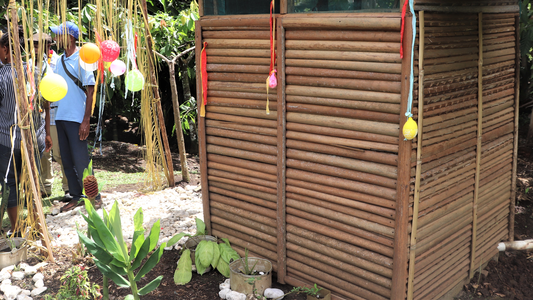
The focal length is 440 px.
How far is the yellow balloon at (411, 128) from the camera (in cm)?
281.6
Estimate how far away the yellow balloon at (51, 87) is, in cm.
351.6
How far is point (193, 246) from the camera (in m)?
4.125
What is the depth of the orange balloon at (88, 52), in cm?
384.2
